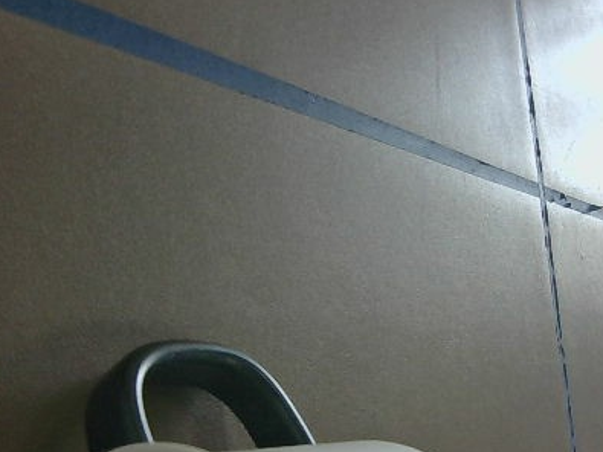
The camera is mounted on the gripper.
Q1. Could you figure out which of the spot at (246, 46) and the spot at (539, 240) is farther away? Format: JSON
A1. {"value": "spot at (539, 240)"}

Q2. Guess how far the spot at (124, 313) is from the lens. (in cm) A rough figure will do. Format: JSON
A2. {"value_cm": 19}

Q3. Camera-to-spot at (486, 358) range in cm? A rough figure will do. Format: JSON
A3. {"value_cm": 36}

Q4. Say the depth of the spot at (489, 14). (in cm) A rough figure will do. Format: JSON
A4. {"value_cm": 44}

